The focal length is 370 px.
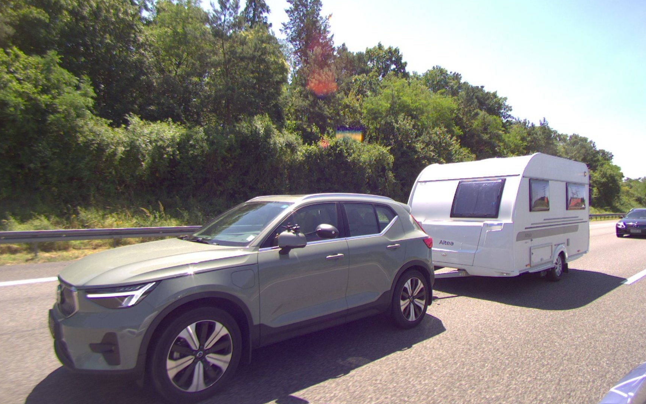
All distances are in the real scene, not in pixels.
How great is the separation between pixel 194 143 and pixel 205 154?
747 mm

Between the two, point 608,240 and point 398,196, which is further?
point 608,240

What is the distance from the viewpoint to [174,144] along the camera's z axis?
1678cm

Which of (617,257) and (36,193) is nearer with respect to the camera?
(617,257)

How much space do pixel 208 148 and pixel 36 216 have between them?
719 cm

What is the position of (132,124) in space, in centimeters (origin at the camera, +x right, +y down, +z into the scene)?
(-881, -345, 1718)

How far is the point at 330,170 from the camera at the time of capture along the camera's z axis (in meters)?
23.5

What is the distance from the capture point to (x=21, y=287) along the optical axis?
22.1 feet

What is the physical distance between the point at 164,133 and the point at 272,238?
14913 millimetres

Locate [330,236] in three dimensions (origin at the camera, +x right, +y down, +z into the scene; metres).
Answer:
(0.07, 0.33, 3.65)

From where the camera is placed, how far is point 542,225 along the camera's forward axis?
6.80m

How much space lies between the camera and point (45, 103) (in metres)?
15.0

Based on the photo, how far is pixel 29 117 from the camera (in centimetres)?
1402

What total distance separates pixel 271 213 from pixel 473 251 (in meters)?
3.89

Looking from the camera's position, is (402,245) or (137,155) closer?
(402,245)

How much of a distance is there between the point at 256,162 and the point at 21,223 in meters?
10.3

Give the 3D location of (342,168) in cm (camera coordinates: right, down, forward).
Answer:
(129, -210, 2401)

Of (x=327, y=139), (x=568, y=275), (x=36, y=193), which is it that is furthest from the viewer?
(x=327, y=139)

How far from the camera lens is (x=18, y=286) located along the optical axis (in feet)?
22.6

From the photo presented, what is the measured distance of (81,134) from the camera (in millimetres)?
14906

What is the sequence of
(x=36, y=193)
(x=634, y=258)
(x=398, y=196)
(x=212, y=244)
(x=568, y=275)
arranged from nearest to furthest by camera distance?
(x=212, y=244)
(x=398, y=196)
(x=568, y=275)
(x=634, y=258)
(x=36, y=193)

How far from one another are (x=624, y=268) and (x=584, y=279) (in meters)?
2.25

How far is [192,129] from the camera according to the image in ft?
60.7
